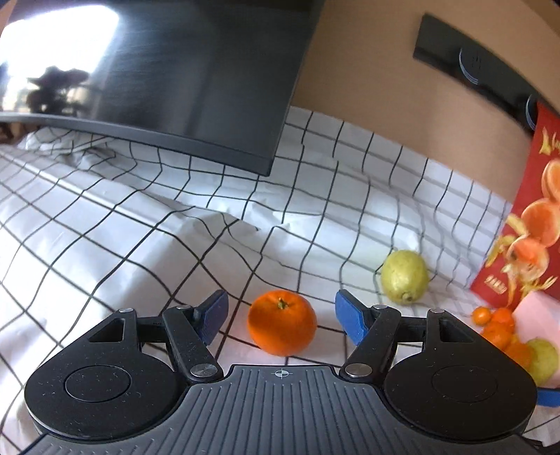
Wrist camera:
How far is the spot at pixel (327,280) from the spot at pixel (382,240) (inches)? They're about 3.6in apart.
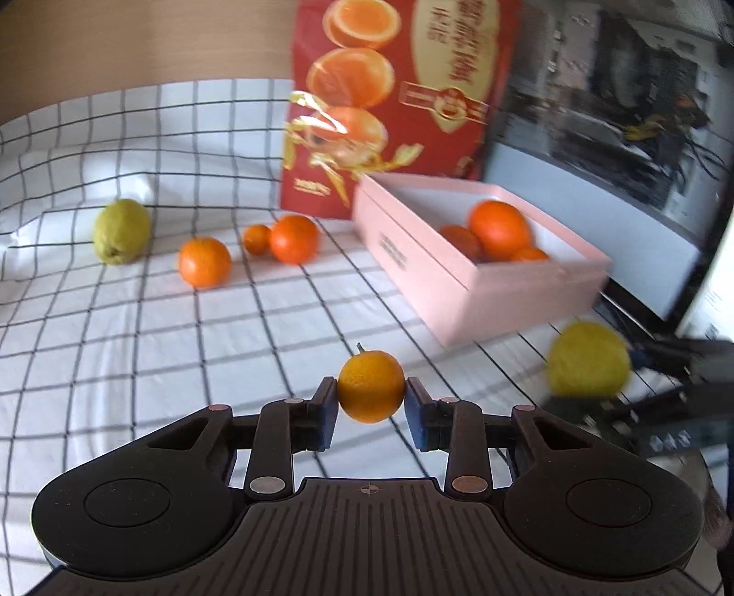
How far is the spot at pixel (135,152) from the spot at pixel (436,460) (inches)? They're about 15.9in apart.
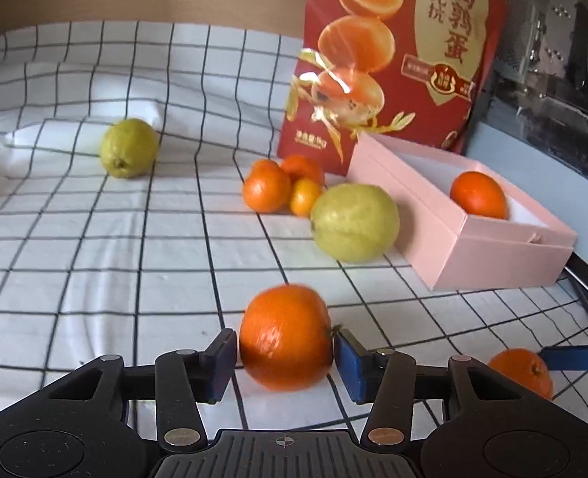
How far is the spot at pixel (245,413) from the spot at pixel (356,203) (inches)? They're about 6.4in apart.
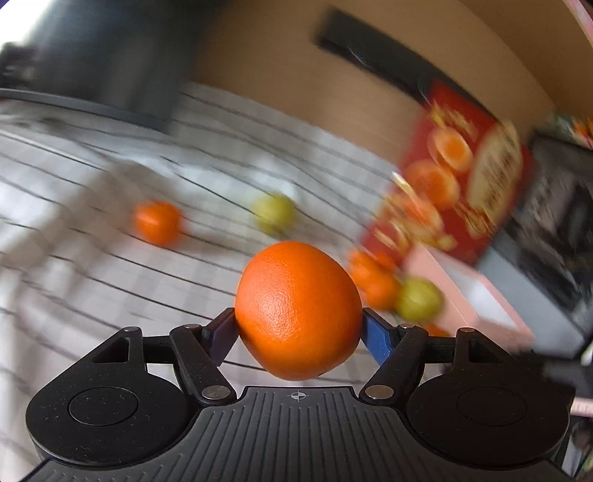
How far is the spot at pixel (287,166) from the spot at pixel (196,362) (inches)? They're about 15.6in apart.
